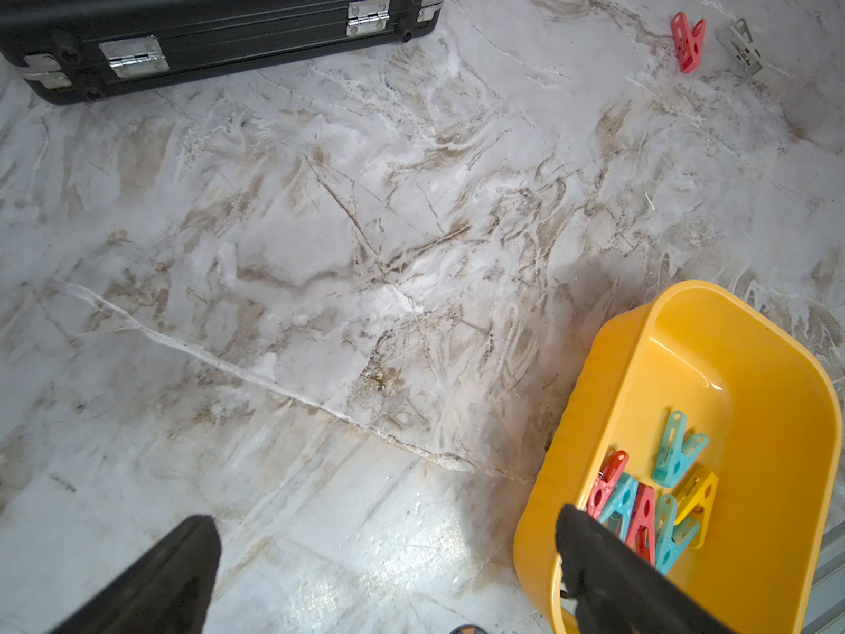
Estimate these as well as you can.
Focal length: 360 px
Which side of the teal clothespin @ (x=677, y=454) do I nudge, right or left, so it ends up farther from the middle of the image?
Left.

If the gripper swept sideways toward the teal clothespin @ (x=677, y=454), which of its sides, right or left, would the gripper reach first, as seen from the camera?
Left.

